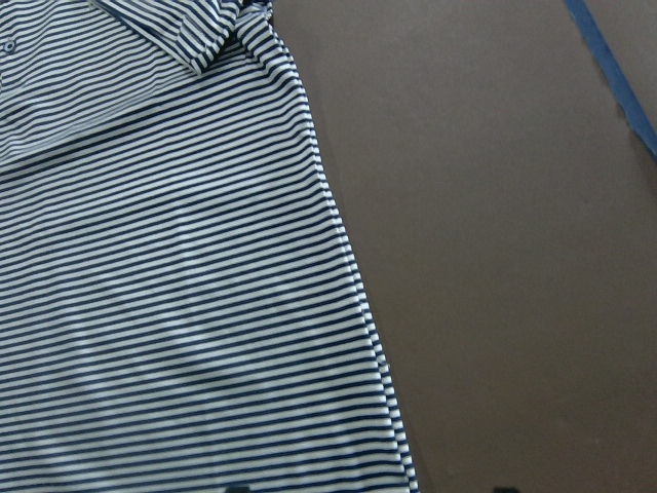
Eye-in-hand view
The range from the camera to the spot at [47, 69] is 0.382 m.
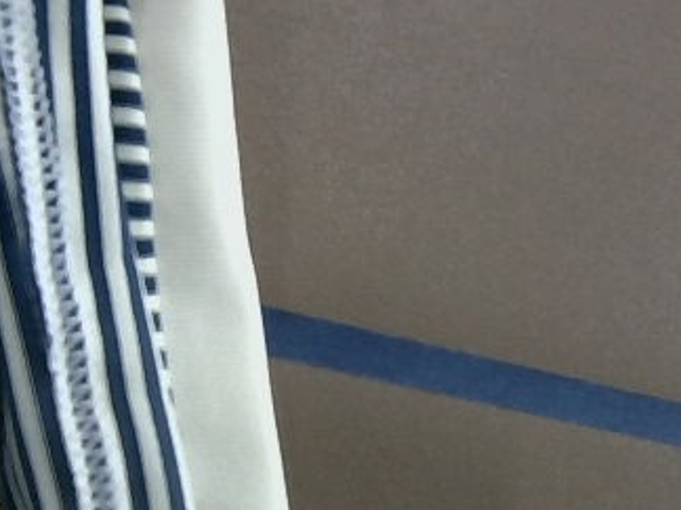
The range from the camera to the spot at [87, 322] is 0.162 m.
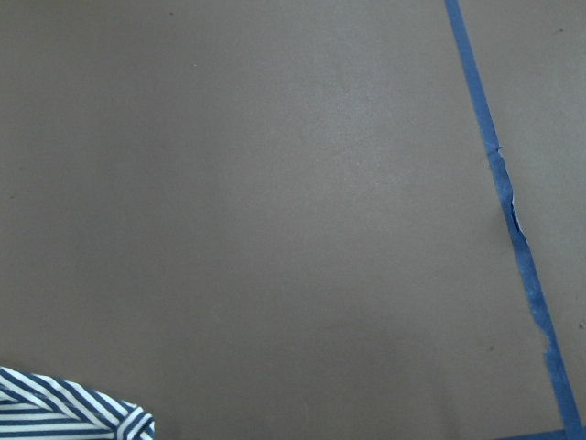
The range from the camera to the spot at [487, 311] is 0.255 m.
